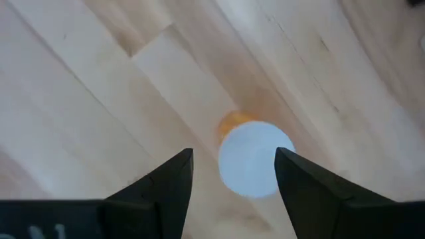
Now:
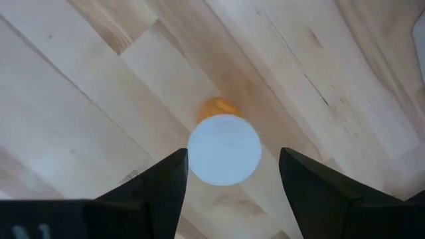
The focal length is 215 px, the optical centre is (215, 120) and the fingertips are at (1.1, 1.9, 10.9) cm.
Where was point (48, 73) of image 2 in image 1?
[59, 72]
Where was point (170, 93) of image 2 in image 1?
[180, 99]
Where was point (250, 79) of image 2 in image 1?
[261, 87]
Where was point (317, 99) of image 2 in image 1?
[327, 108]
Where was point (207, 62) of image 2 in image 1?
[219, 68]
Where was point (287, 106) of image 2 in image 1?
[298, 115]
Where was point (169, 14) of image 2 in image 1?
[183, 19]
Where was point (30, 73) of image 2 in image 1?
[40, 71]
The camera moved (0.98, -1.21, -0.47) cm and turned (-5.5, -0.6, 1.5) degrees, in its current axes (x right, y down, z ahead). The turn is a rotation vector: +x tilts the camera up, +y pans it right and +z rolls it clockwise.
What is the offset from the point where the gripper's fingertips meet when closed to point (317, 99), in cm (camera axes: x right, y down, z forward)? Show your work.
Same point in image 1: (327, 108)
Lens distortion: small
Corrected for the turn = (327, 108) rotated by (5.5, 0.6, -1.5) degrees = (330, 84)
Shift in y = 84 - 99 = -15 px
Pixels from centre = 84 - 120 = -36 px
Depth = (focal length * move down - pixels from centre * move ahead) / shift = (215 * (-1.21) - (-36) * (-0.47)) / (-15) = (-260.15 - 16.92) / (-15) = -277.07 / (-15) = 18.5 cm
Right of the camera ~ 8.9 cm
Down from the camera ~ -1.9 cm
From the fingertips = (right, down, depth) - fingertips = (8.9, -1.9, 18.5) - (1.1, 1.9, 10.9) = (7.8, -3.8, 7.6) cm
Is that point where the fingertips would close? no
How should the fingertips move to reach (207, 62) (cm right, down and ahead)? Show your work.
Same point in image 1: (219, 68)
Lens distortion: small
Corrected for the turn = (219, 68) rotated by (5.5, 0.6, -1.5) degrees = (220, 45)
Shift in y = 45 - 62 = -17 px
Pixels from centre = 45 - 120 = -75 px
Depth = (focal length * move down - pixels from centre * move ahead) / shift = (215 * (-1.21) - (-75) * (-0.47)) / (-17) = (-260.15 - 35.25) / (-17) = -295.4 / (-17) = 17.4 cm
Right of the camera = (x - centre x) * depth / focal length = (207 - 215) * 17.4 / 215 = -0.6 cm
Down from the camera = (y - centre y) * depth / focal length = (62 - 120) * 17.4 / 215 = -4.7 cm
From the fingertips = (right, down, depth) - fingertips = (-0.6, -4.7, 17.4) - (1.1, 1.9, 10.9) = (-1.7, -6.6, 6.5) cm
Is that point where the fingertips would close? no
